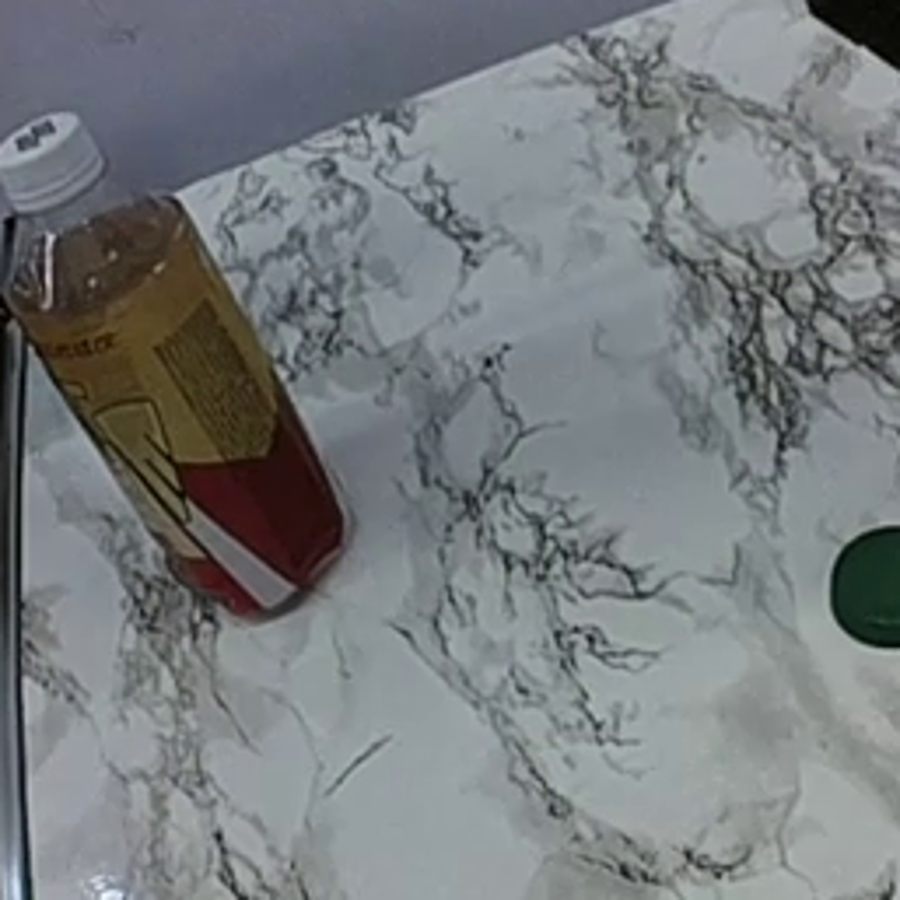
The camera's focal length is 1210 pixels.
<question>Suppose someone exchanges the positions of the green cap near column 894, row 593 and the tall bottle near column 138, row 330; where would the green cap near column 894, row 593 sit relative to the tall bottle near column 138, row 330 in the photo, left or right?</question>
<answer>left</answer>
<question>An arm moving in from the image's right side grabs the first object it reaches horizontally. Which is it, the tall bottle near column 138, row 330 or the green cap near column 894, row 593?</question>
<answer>the green cap</answer>
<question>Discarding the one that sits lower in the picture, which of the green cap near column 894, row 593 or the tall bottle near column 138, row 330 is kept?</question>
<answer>the tall bottle</answer>
